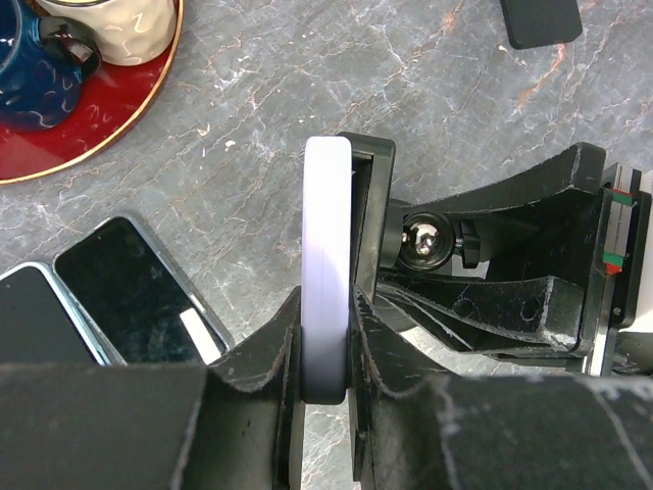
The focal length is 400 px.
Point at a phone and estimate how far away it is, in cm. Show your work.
Pixel: (150, 316)
Opposite edges: (103, 335), (175, 277)
Span in pixels = √((175 - 103)² + (335 - 277)²) = 92 px
Physical span ≈ 7.2 cm
Depth = focal length · physical span / span in pixels = 400 · 7.2 / 92 = 31.3 cm
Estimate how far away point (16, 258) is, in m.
0.318
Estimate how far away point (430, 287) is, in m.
0.184
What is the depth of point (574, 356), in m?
0.131
